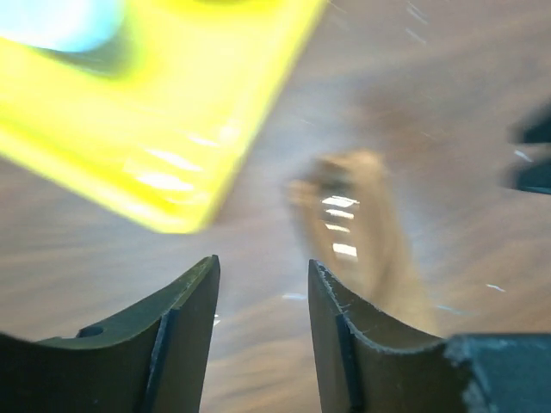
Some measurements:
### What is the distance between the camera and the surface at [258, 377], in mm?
Estimated at 331 millimetres.

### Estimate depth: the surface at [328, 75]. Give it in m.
About 0.318 metres.

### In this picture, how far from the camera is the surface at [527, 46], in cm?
Estimated at 33.5 centimetres.

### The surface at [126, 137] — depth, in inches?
Roughly 11.9 inches.

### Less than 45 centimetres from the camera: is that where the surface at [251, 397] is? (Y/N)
Y

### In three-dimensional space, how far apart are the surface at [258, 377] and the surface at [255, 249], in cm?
I'd say 12.9 centimetres.

